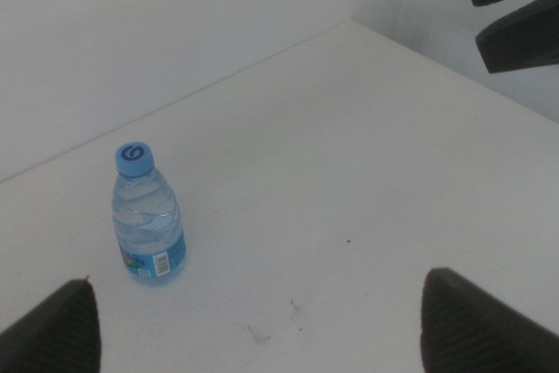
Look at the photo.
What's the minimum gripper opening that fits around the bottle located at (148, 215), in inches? 2.4
